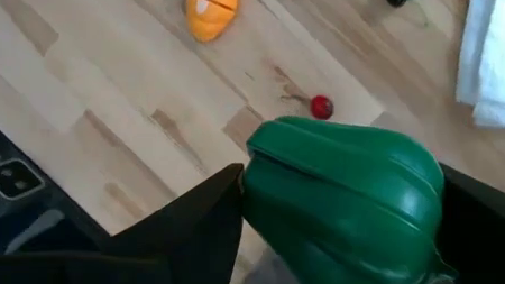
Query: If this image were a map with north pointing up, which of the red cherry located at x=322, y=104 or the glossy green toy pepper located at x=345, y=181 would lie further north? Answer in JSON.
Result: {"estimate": "the red cherry"}
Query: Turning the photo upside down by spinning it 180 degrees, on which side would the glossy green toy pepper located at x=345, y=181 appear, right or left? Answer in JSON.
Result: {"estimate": "left"}
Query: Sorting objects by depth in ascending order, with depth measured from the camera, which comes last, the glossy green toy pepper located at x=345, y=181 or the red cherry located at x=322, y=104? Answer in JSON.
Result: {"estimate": "the red cherry"}
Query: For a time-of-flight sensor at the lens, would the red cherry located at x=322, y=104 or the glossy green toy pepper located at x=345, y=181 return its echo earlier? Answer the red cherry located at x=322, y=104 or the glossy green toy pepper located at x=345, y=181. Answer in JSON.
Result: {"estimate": "the glossy green toy pepper"}
